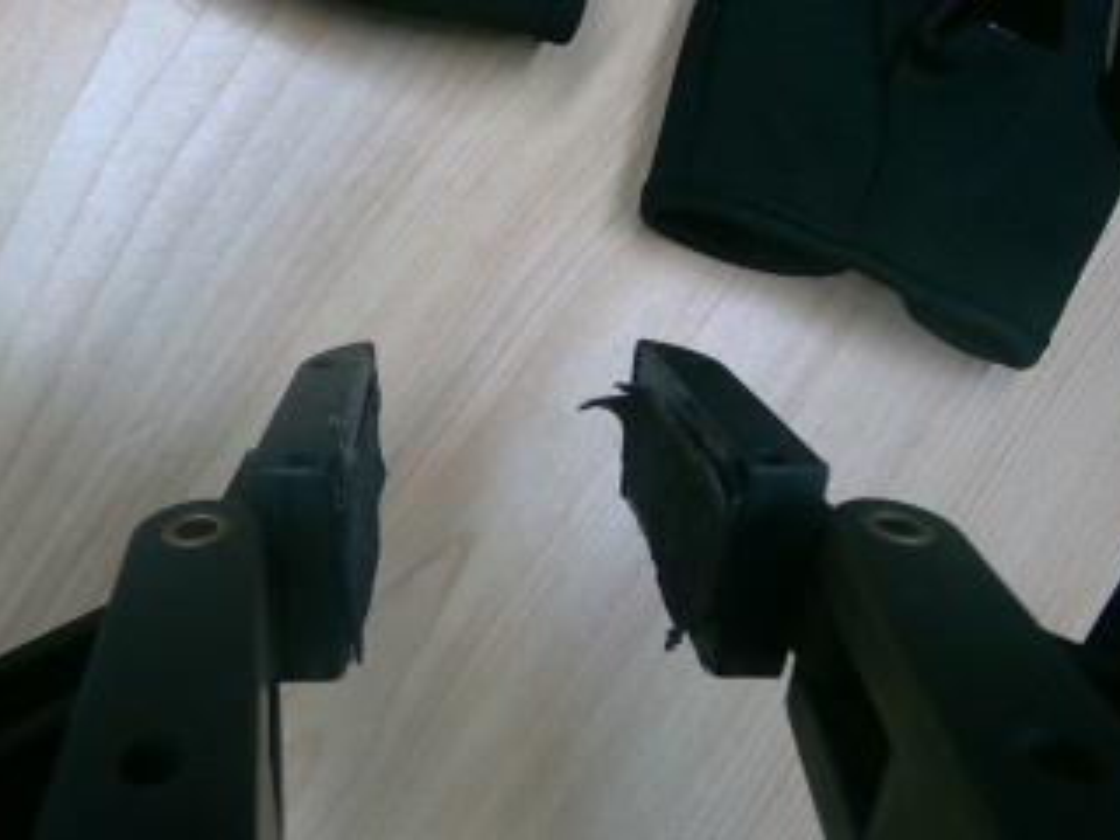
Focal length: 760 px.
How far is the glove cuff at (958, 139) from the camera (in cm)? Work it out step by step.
Real span ~ 9.4 cm
Opposite edges: (684, 52), (1117, 191)
Apparent span = sqrt((1117 - 684)**2 + (191 - 52)**2) = 455 px
Distance = focal length * real span / apparent span = 760 * 9.4 / 455 = 15.7 cm
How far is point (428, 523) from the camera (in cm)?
14.9
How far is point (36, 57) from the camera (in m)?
0.146
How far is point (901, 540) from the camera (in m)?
0.073
